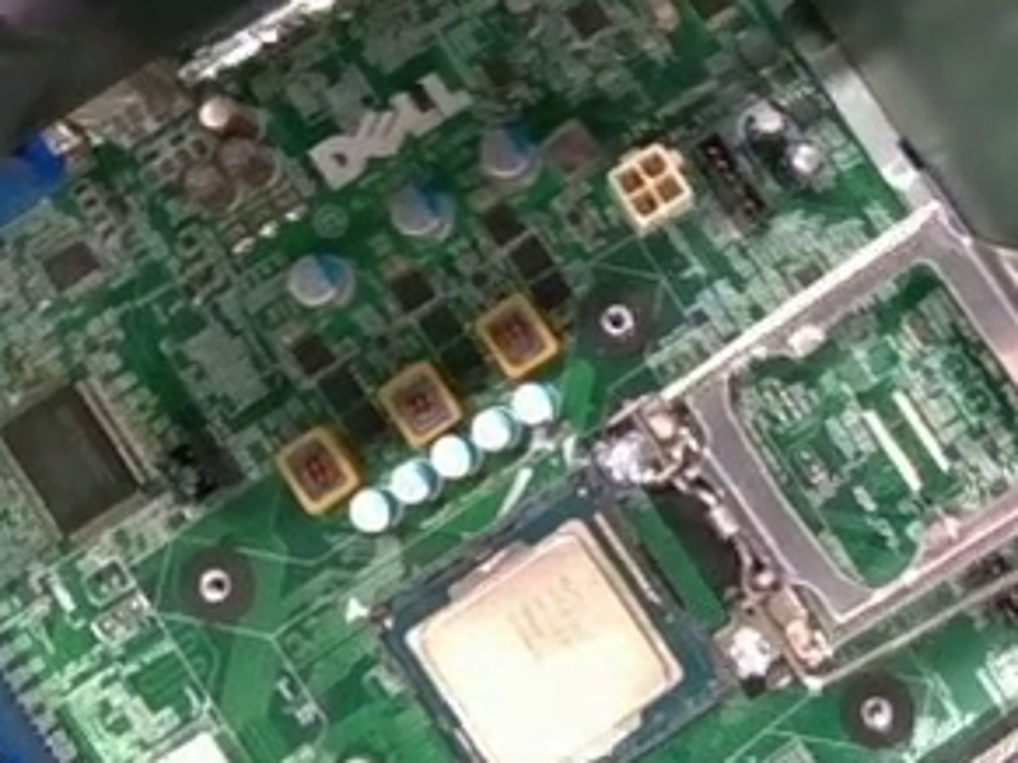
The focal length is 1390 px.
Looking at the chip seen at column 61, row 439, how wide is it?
Looks like 1.5 centimetres.
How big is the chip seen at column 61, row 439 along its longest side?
I make the chip seen at column 61, row 439 about 2.1 centimetres.
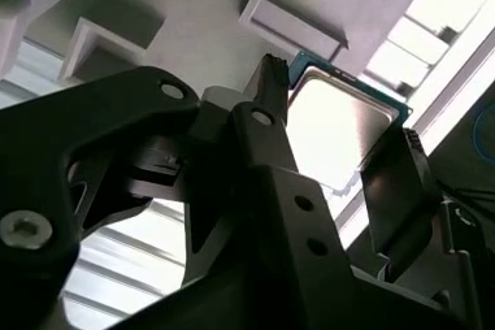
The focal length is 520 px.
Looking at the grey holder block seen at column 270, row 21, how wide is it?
Looks like 1.8 centimetres.
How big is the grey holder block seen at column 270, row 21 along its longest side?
I make the grey holder block seen at column 270, row 21 about 5.3 centimetres.
